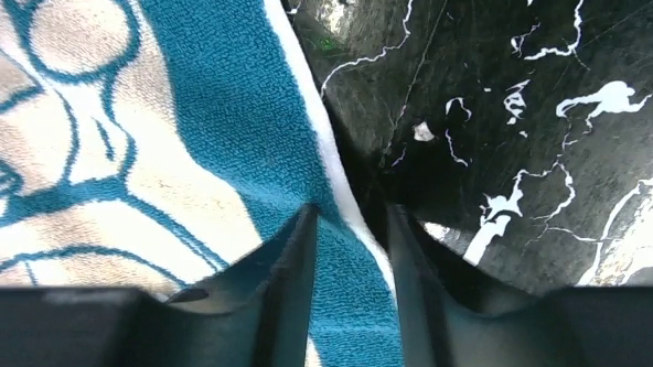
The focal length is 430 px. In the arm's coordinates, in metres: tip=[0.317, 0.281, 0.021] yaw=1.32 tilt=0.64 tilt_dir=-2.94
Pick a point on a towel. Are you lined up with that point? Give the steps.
Towel: pixel (168, 135)
Where the gripper would land if lowered straight down: (360, 205)
Error right in the picture ≈ -0.078 m
Error up in the picture ≈ 0.021 m
Picture right, in the arm's axes = (cos(yaw), sin(yaw)) = (cos(1.32), sin(1.32)) = (0.248, 0.969)
Picture up, in the arm's axes = (-sin(yaw), cos(yaw)) = (-0.969, 0.248)
Move = error right × picture right + error up × picture up = -0.078 × (0.248, 0.969) + 0.021 × (-0.969, 0.248) = (-0.040, -0.070) m
Goal = tip + move = (0.317, 0.281) + (-0.040, -0.070) = (0.277, 0.211) m
Distance to move = √((-0.040)² + (-0.070)²) = 0.081 m
Lined up (within 0.02 m)? 0.081 ≥ 0.02, so no
